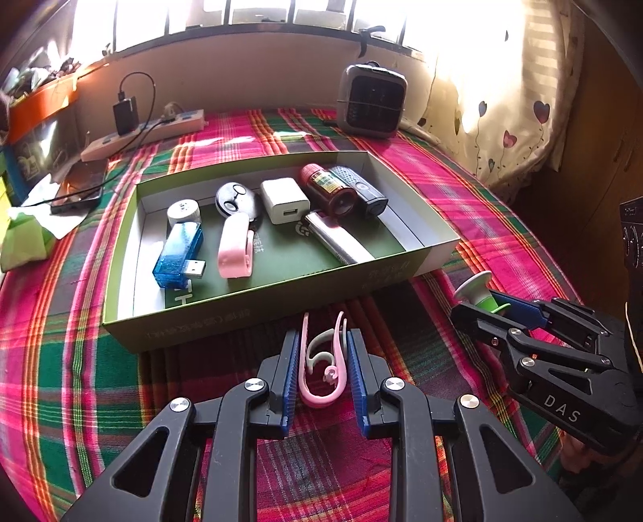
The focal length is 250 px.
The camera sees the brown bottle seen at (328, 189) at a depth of 19.0 cm.
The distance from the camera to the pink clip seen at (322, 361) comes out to 11.8 cm.
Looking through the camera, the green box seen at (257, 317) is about 13.2 cm away.
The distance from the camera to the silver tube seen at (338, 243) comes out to 17.6 cm.
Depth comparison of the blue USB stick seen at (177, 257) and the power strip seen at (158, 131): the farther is the power strip.
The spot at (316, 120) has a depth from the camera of 41.9 cm.
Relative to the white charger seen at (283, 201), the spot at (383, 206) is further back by 2.8 cm.
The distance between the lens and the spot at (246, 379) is 12.0 cm.
